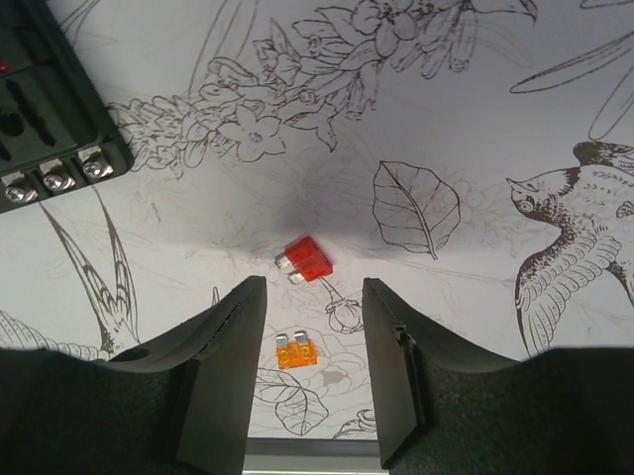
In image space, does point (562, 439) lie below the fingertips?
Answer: Yep
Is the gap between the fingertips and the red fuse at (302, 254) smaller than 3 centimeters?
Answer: Yep
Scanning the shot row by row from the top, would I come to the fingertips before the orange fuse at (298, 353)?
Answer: Yep
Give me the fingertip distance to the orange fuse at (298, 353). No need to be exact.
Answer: About 0.05 meters
